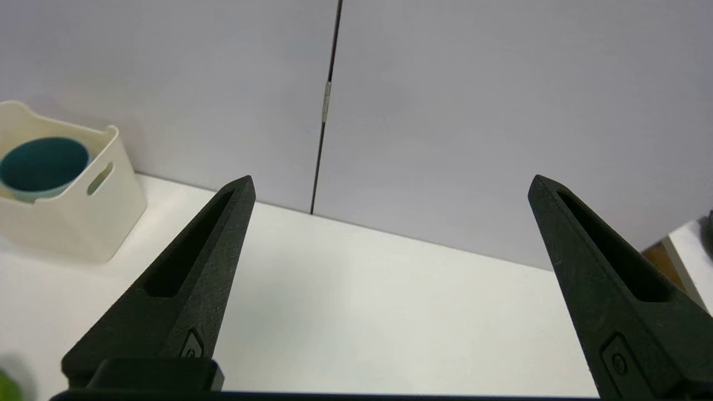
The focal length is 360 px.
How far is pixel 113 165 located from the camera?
1.224 feet

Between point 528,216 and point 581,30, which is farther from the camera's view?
point 528,216

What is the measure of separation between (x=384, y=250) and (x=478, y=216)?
128 mm

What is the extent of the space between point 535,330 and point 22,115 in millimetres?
626

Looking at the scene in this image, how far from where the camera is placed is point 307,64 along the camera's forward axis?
322 millimetres

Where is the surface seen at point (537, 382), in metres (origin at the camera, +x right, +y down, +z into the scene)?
(0.204, 0.206, 0.411)

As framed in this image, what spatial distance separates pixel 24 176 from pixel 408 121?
37.9 cm

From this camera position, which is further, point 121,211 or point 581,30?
point 121,211

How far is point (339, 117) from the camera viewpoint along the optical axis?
36.1 cm

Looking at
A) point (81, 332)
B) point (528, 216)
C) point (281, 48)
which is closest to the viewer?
point (281, 48)

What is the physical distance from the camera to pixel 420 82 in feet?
1.041

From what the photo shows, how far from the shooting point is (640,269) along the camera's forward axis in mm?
81

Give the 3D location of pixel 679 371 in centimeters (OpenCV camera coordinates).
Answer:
(5.4, 2.9, 6.1)

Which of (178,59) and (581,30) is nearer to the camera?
(581,30)

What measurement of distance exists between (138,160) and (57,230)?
13.9cm

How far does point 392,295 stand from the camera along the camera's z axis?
0.447 m

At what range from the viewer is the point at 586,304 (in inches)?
3.39

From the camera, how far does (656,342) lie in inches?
2.51

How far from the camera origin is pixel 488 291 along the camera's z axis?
0.475m

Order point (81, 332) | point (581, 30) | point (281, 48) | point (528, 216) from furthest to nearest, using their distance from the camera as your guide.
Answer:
point (528, 216) > point (81, 332) > point (281, 48) > point (581, 30)

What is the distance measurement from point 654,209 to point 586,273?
410 mm

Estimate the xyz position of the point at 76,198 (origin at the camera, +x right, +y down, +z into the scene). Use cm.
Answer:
(-26.1, -0.4, 33.0)

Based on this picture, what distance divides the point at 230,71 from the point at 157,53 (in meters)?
0.069
